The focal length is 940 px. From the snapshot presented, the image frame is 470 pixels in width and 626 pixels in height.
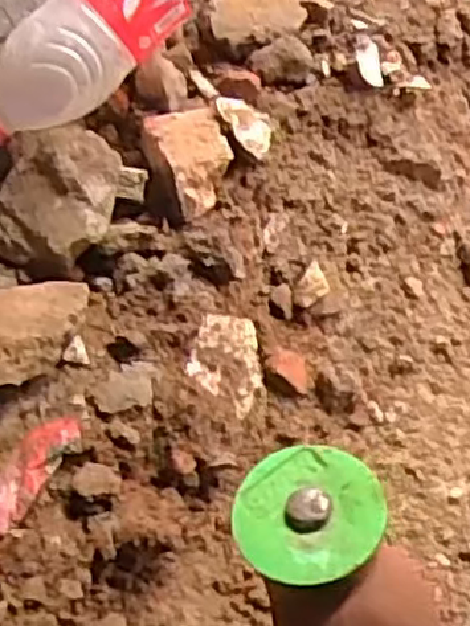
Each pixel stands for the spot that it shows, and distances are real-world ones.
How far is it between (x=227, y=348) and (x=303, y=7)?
15.00 inches

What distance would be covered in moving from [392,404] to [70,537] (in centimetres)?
31.8

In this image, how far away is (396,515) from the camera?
0.738 m

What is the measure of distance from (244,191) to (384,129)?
18.5 cm

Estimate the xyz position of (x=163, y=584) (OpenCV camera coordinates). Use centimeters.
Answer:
(-4.9, 18.8, 67.0)

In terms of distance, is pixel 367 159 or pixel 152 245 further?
pixel 367 159

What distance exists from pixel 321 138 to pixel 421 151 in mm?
112

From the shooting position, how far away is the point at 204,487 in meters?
0.713

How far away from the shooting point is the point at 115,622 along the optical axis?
0.635 metres

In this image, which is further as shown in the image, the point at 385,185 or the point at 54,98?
the point at 385,185

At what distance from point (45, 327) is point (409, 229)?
41.1cm

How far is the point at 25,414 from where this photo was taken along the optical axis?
0.659 meters

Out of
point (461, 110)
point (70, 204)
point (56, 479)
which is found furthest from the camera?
point (461, 110)

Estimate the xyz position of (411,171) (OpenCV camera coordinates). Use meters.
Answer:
(0.176, -0.141, 0.922)

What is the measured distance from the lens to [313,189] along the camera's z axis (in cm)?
87.8

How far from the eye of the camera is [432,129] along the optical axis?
3.174ft

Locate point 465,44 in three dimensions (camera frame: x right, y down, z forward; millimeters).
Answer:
(251, -293, 997)

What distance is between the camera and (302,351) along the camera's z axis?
0.820m

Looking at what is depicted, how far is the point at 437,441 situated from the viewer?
0.787 meters

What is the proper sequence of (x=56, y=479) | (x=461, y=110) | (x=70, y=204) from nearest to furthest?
(x=56, y=479) < (x=70, y=204) < (x=461, y=110)

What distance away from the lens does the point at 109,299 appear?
73.6 cm

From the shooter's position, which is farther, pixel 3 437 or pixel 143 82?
pixel 143 82

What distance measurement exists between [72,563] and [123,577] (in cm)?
5.4
